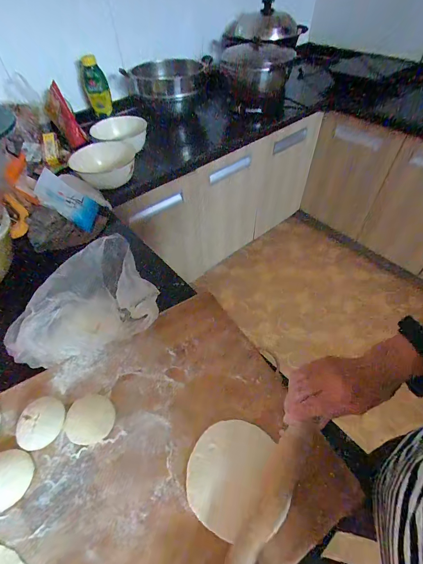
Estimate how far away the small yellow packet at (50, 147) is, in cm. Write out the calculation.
Opposite edges: (49, 132), (52, 166)
True size: about 12.2 cm
Size in the image = sqrt((52 - 49)^2 + (166 - 132)^2) = 34 px
Focal length: about 270 px
Depth = focal length * true size / size in the image = 270 * 12.2 / 34 = 96.9 cm
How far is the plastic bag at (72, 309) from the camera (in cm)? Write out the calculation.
Opposite edges: (8, 354), (138, 272)
True size: about 25.7 cm
Size in the image = sqrt((138 - 8)^2 + (354 - 272)^2) = 154 px
Depth = focal length * true size / size in the image = 270 * 25.7 / 154 = 45.1 cm
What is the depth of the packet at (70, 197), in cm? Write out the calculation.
Opposite edges: (36, 181), (95, 221)
True size: about 18.3 cm
Size in the image = sqrt((95 - 36)^2 + (221 - 181)^2) = 71 px
Depth = focal length * true size / size in the image = 270 * 18.3 / 71 = 69.6 cm
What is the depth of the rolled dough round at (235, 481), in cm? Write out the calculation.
Opposite edges: (256, 425), (208, 530)
True size: about 15.4 cm
Size in the image = sqrt((256 - 208)^2 + (530 - 425)^2) = 115 px
Depth = focal length * true size / size in the image = 270 * 15.4 / 115 = 36.2 cm
